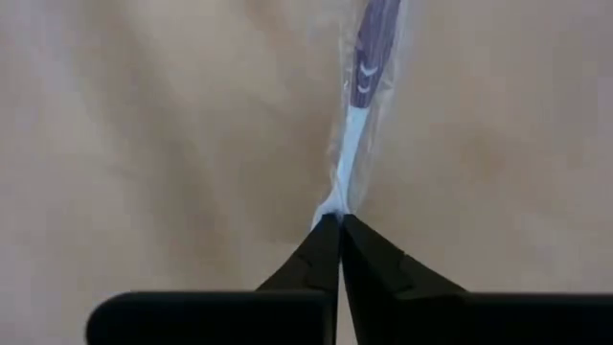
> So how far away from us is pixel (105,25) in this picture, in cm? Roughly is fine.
8 centimeters.
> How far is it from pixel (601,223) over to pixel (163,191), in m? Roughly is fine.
0.15 meters.
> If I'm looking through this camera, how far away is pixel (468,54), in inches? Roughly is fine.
4 inches.
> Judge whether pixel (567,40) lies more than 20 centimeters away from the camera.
No.
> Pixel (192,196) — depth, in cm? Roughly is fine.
9 centimeters.
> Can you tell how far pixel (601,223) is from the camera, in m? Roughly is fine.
0.11 meters.
